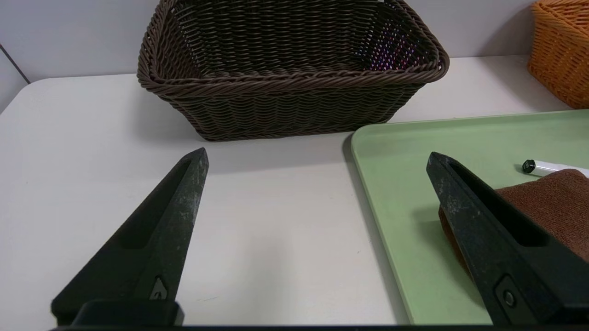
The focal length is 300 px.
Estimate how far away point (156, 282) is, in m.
0.072
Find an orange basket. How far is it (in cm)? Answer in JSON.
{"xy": [559, 60], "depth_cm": 39.9}
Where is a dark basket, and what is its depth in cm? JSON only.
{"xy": [270, 68], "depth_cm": 43.5}
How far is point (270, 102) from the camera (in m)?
0.291
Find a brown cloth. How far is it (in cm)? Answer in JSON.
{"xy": [551, 199], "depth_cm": 22.5}
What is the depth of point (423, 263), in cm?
25.4
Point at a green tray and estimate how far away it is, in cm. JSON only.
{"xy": [491, 143], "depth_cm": 35.1}
